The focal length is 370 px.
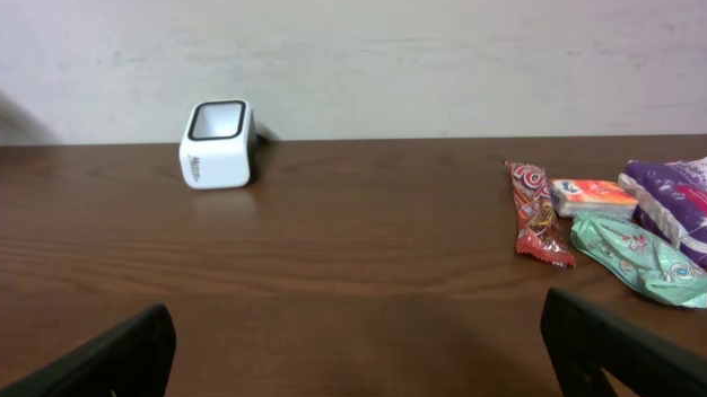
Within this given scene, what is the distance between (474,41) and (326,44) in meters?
0.21

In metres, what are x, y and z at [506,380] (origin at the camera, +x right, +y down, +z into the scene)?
(0.104, 0.124, 0.250)

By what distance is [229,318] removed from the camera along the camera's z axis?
30.4 centimetres

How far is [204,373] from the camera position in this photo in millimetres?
262

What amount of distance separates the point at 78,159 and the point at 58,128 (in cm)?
10.1

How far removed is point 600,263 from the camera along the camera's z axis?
34.2cm

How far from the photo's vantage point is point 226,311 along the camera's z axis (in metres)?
0.31

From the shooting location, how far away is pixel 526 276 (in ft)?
1.09

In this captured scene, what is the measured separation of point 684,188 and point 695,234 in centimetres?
5.4

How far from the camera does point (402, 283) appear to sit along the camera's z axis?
13.03 inches

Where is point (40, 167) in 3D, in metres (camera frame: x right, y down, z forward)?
(-0.503, -0.050, 0.574)

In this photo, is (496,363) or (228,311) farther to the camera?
(228,311)

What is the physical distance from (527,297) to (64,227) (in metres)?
0.51

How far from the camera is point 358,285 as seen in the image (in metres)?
0.33

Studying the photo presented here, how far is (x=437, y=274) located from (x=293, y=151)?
33.5cm

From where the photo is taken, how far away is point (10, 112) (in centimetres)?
62.5

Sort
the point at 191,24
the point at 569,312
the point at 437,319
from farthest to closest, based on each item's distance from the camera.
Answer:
the point at 191,24, the point at 437,319, the point at 569,312

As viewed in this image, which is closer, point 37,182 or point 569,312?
point 569,312

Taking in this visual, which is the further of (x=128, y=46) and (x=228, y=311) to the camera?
(x=128, y=46)

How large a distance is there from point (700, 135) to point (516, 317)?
0.54 meters

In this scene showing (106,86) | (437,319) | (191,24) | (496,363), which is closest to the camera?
(496,363)

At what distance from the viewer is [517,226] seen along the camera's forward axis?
1.283 ft

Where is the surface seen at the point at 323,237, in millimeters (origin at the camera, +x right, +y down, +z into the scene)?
(-32, 42, 394)
